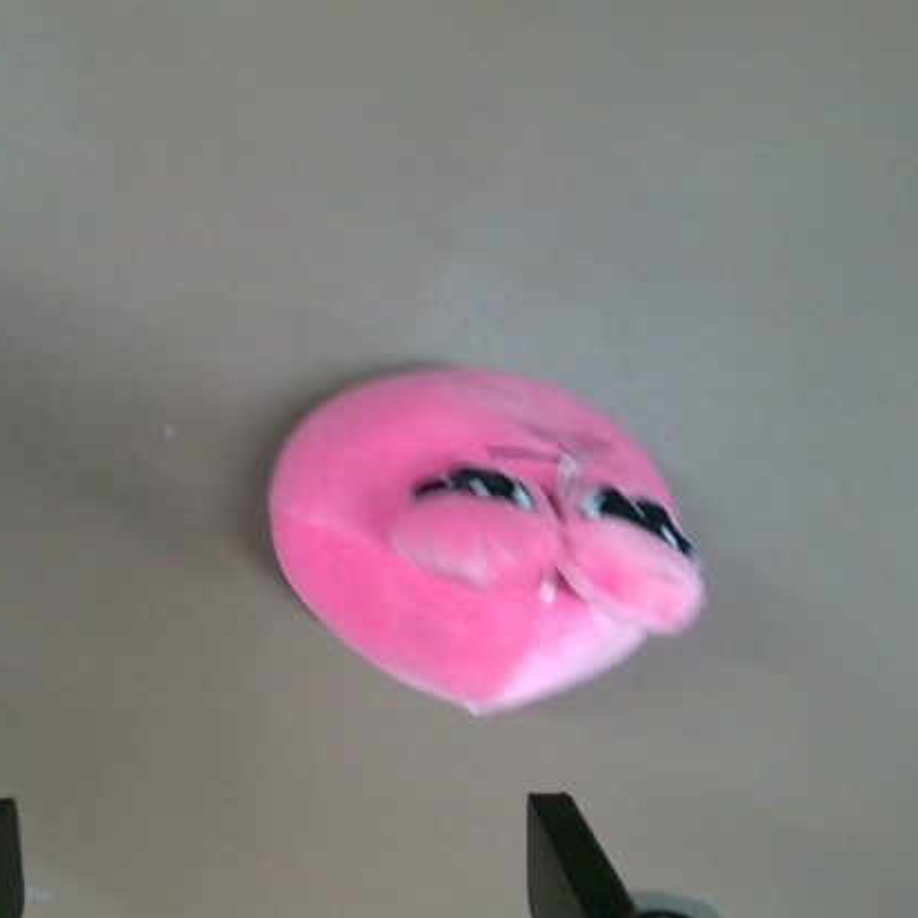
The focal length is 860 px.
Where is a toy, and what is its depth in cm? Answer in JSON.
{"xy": [476, 530], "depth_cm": 28.7}
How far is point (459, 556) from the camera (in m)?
0.287
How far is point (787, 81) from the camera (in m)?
0.435
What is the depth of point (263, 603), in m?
0.484
